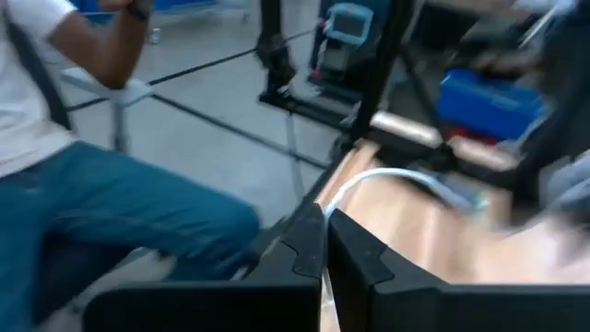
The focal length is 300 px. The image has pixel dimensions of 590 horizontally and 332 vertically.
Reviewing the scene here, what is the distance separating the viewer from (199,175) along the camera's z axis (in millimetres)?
1656

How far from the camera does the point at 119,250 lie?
0.704 metres

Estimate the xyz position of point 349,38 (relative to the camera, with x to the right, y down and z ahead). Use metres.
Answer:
(0.409, -0.988, 2.278)

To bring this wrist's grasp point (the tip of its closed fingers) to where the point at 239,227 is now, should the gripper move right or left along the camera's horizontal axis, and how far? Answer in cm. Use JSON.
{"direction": "left", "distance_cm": 13.3}

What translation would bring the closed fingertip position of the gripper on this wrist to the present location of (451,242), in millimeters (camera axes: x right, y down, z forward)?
(243, 103, 378)

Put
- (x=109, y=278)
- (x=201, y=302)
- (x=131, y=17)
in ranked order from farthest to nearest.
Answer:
(x=109, y=278) → (x=131, y=17) → (x=201, y=302)

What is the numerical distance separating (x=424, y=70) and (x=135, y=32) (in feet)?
9.150

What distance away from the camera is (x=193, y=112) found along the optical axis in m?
2.183

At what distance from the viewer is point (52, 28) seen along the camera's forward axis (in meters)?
0.614

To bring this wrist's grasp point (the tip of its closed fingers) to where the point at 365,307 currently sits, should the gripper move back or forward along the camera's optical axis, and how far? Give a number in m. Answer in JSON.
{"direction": "back", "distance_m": 0.046}

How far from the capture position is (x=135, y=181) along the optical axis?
0.663 m

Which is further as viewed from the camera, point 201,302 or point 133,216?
point 133,216

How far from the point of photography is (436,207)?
550 mm

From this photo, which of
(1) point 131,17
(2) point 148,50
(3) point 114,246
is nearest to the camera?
(1) point 131,17

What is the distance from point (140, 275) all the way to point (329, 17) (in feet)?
6.962

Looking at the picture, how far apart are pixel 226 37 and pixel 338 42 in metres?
1.867

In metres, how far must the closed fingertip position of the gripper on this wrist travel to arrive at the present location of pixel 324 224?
0.020

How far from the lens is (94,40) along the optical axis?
64.4 cm

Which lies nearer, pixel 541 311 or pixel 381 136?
pixel 541 311

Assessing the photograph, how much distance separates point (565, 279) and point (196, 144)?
1.790 m

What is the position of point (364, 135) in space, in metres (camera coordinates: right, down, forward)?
(0.161, -0.077, 0.706)

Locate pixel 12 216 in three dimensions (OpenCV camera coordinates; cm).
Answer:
(-51.2, 8.8, 53.4)

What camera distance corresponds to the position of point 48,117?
700 mm

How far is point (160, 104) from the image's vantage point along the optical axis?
86.90 inches

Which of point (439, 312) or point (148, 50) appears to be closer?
point (439, 312)

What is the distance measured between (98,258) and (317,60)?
94.05 inches

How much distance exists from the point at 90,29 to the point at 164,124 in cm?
142.4
